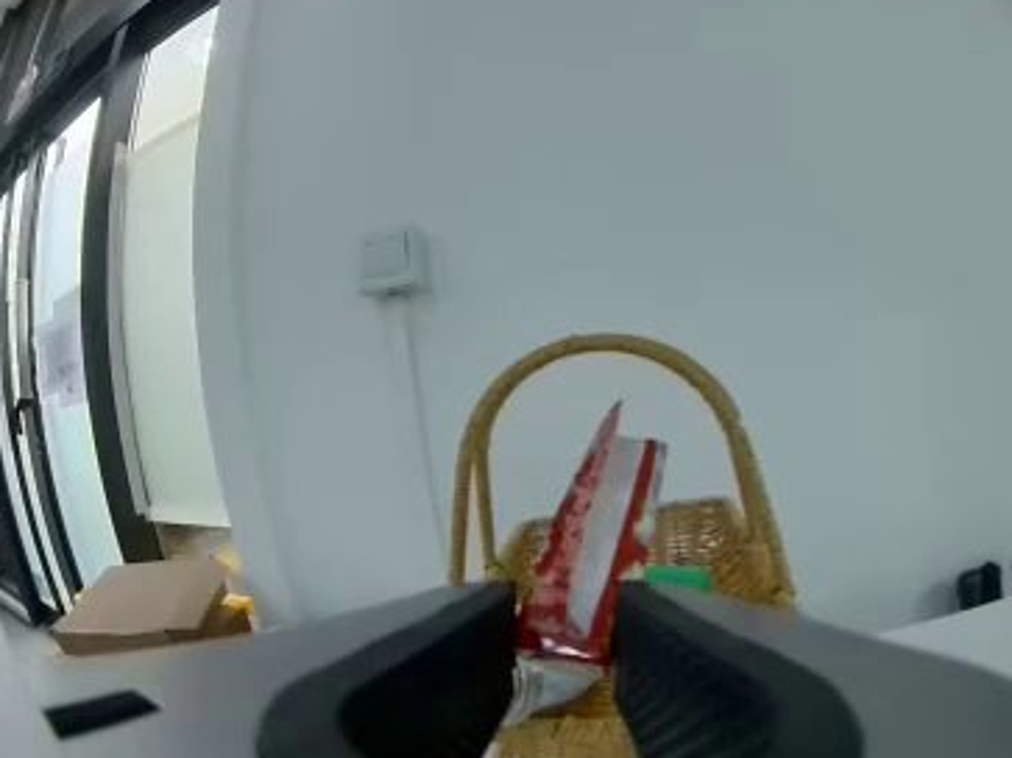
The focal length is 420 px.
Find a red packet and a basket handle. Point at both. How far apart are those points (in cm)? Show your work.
Red packet: pixel (600, 536), depth ≈ 11.7 cm
Basket handle: pixel (475, 447), depth ≈ 20.3 cm
Offset across the image ≈ 5.6 cm
Depth offset = 20.3 - 11.7 = 8.6 cm
Total distance = √(offset across the image² + depth offset²) = √(5.6² + 8.6²) = 10.3 cm
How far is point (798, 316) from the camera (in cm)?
49.0
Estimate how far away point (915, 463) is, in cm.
48.1
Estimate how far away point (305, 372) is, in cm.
55.2
